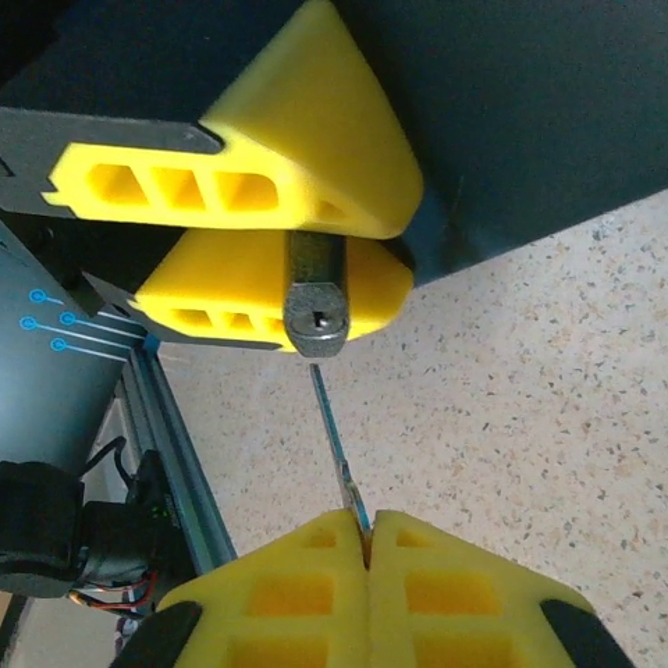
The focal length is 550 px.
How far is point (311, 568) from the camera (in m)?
0.071
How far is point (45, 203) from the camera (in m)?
0.100
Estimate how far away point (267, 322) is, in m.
0.133
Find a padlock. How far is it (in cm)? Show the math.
Pixel: (315, 299)
Edges: (285, 294), (347, 294)
Span in pixels = 347 - 285 = 62 px
Physical span ≈ 1.1 cm
Depth = focal length · physical span / span in pixels = 550 · 1.1 / 62 = 9.8 cm
